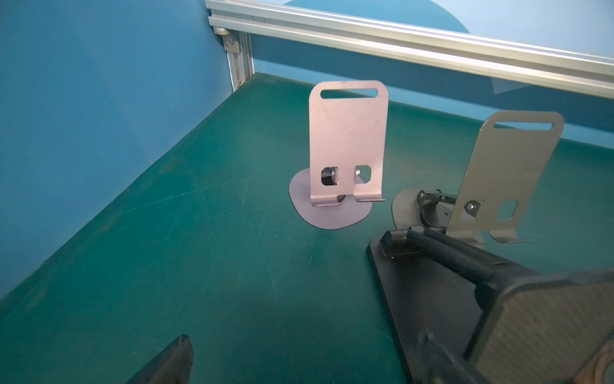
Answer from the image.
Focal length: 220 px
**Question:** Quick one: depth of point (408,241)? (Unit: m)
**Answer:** 0.171

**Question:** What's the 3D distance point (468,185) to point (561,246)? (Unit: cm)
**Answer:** 15.5

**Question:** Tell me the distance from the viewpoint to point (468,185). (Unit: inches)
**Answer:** 6.0

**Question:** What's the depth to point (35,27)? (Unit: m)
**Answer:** 0.179

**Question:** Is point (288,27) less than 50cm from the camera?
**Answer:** Yes

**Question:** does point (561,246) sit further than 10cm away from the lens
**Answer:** Yes

